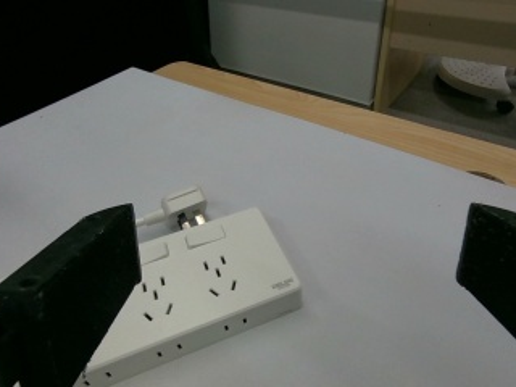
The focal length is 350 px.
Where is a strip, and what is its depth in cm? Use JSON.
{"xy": [199, 297], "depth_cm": 22.9}
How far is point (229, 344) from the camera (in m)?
0.229
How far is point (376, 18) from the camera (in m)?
1.289
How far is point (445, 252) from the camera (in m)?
0.272
